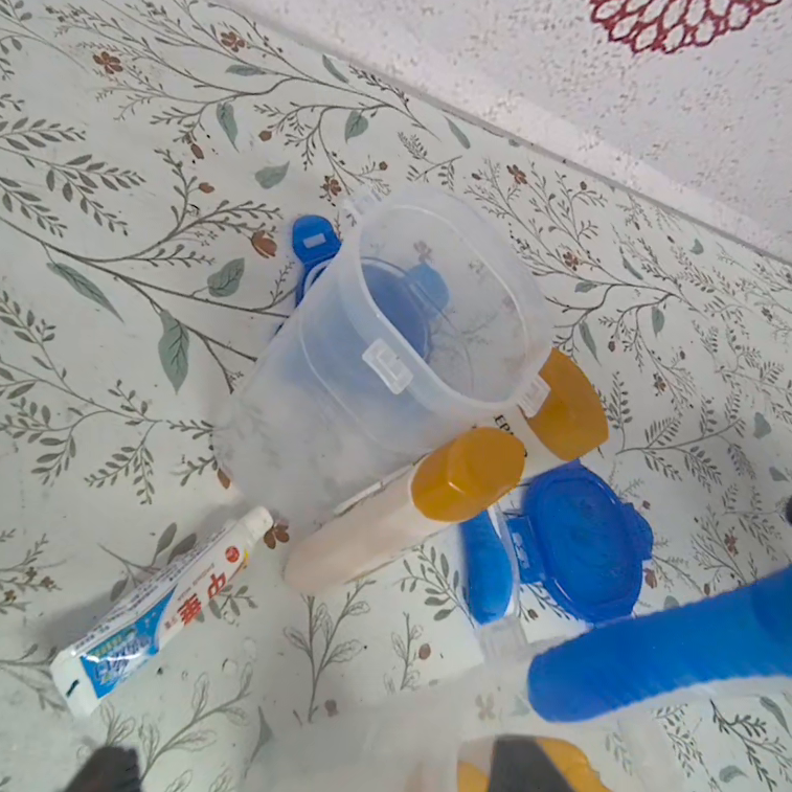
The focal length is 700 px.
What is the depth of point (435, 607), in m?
0.340
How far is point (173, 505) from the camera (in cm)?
29.9
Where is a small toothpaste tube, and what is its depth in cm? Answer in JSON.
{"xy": [161, 618], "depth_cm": 26.5}
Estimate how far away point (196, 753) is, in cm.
26.4
